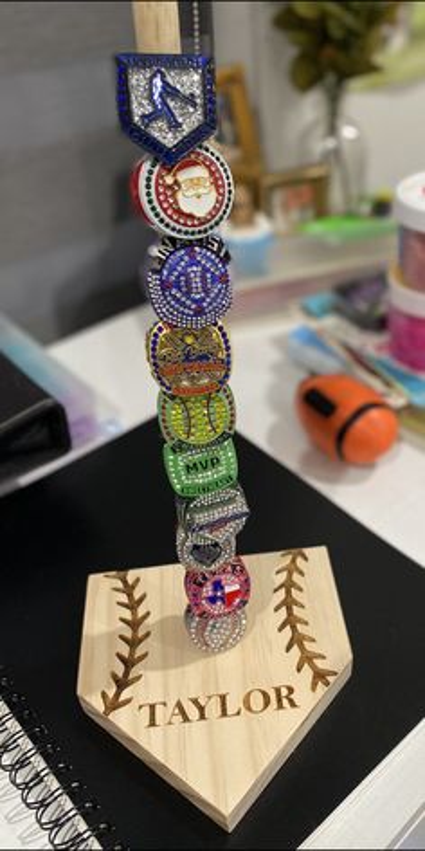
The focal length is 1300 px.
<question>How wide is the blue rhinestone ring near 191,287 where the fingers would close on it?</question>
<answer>1.2 inches</answer>
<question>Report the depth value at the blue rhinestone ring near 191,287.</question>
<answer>19.1 inches</answer>
